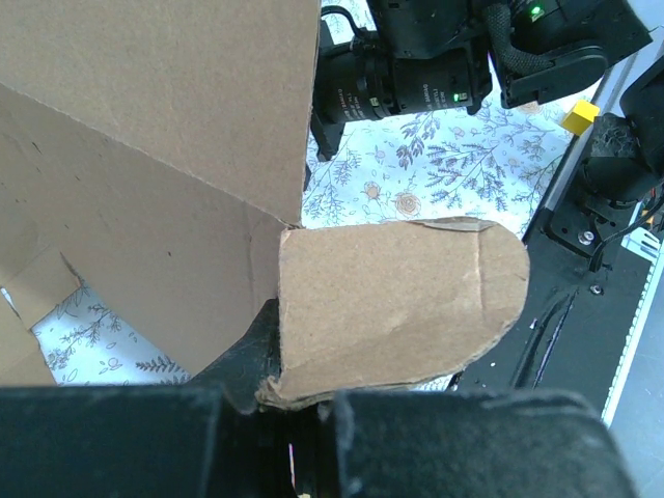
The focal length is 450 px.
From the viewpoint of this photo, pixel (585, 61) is 0.264 m away.
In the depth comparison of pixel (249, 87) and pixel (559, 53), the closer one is pixel (249, 87).
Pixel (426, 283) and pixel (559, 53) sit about 0.241 m from each other.
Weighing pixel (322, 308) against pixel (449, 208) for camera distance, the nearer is pixel (322, 308).
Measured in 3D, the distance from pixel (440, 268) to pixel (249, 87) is 0.058 m.
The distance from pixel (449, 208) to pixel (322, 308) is 0.402 m.
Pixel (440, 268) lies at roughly 0.089 m from the camera.
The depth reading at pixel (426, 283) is 0.088 m.
